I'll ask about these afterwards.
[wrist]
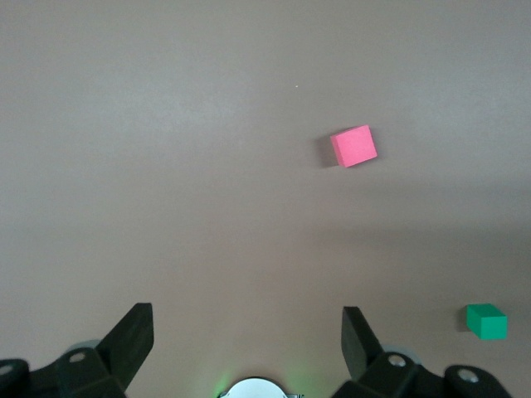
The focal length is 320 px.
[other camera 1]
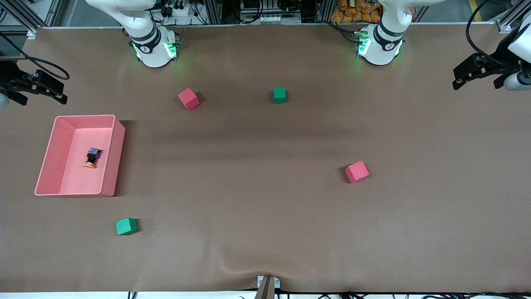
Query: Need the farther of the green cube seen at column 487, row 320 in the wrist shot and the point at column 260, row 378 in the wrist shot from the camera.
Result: The point at column 260, row 378 in the wrist shot
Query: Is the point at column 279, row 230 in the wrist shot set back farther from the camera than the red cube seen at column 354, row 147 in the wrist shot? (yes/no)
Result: Yes
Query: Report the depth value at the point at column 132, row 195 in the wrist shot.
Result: Approx. 0.657m
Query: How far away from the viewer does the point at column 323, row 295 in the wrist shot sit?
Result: Approx. 0.684m
